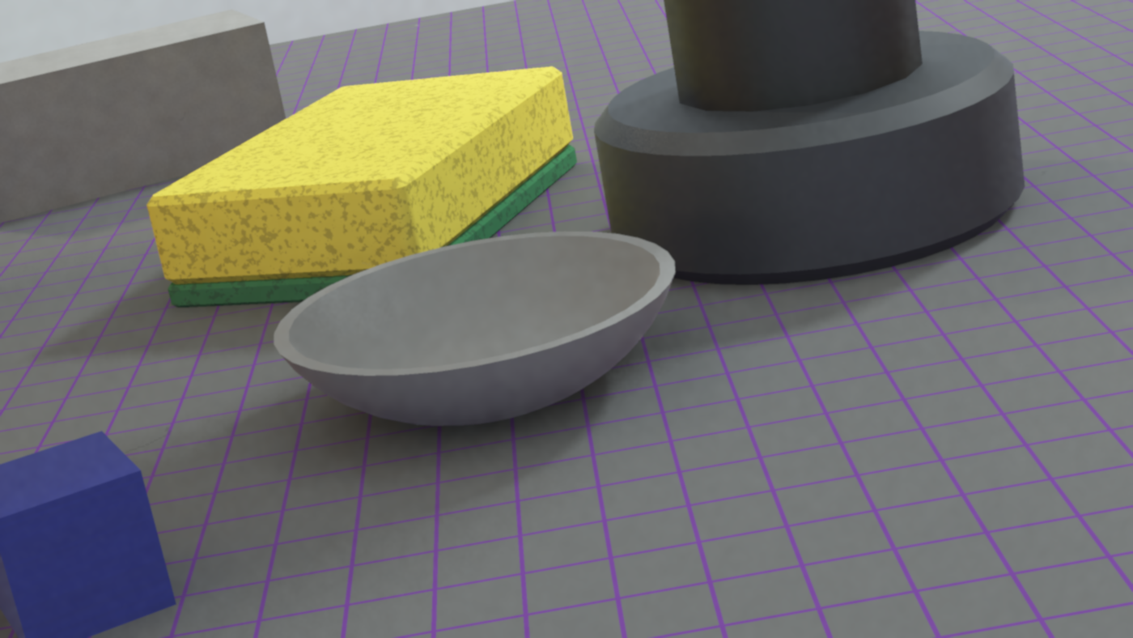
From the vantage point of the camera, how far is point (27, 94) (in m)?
0.596

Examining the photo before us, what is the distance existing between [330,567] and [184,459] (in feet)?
0.233

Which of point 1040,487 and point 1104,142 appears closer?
point 1040,487

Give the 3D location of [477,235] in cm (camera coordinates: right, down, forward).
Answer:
(-2.3, -2.1, 48.0)

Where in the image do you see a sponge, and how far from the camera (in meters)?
(362, 185), 0.447 meters

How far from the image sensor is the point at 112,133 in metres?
0.609

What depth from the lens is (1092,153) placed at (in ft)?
1.540

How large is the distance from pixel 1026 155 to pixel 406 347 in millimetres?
174

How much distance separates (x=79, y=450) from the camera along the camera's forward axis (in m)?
0.321

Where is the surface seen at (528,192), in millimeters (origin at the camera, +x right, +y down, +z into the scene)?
(-10, -34, 511)

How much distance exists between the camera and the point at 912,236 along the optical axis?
1.343 ft

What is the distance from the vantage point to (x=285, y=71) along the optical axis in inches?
30.40

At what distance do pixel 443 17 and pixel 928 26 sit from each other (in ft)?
0.856

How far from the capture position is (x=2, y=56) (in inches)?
129.61

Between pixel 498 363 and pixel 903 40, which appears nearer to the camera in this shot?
pixel 498 363

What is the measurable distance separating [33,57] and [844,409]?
38.1 centimetres

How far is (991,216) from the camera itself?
0.421m
